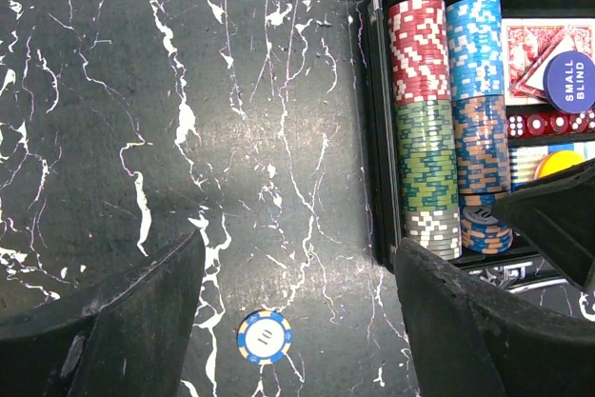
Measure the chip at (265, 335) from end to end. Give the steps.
Real size ≈ 3.9 cm
Edge pixels: (244, 357), (283, 318)
Size in pixels = √((283 - 244)² + (357 - 318)²) = 55 px
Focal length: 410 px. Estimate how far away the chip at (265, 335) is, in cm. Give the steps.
Distance = focal length × real size / size in pixels = 410 × 3.9 / 55 = 29.1 cm
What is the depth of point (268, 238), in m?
0.301
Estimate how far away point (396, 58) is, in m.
0.280
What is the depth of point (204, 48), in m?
0.284
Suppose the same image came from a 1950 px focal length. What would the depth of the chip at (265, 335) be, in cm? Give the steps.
Distance = focal length × real size / size in pixels = 1950 × 3.9 / 55 = 138.3 cm
